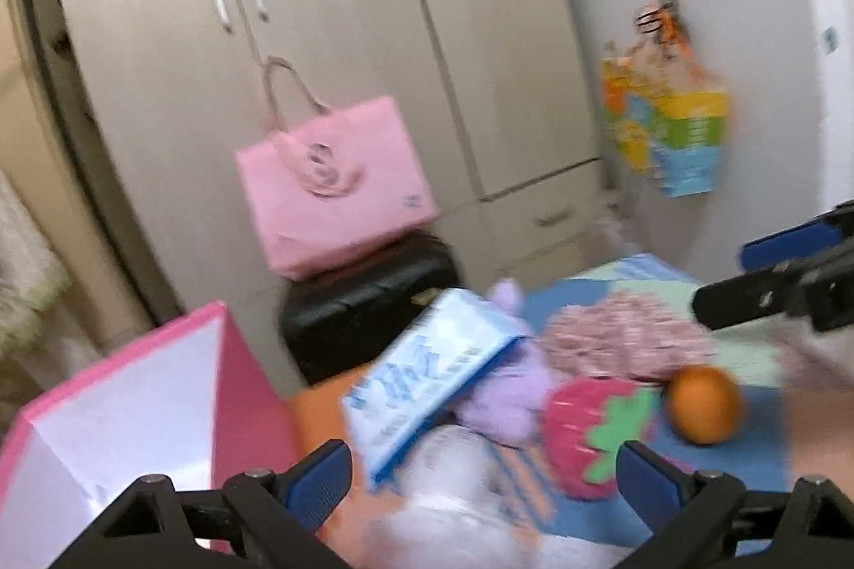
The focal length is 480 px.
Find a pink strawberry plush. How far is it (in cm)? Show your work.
Location: (590, 415)
Edge pixels: (560, 486), (617, 378)
Span in pixels = sqrt((617 - 560)^2 + (486 - 378)^2) = 122 px
True span ≈ 6.2 cm
Depth = focal length * true span / span in pixels = 480 * 6.2 / 122 = 24.4 cm
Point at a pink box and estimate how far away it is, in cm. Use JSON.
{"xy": [185, 406], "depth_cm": 29.2}
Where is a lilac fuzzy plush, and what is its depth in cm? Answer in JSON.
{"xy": [500, 409], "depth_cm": 27.0}
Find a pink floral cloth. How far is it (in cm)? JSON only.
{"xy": [629, 336], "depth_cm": 26.7}
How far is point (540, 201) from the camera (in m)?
1.137
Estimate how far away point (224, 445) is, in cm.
17.1
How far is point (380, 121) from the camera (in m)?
0.813
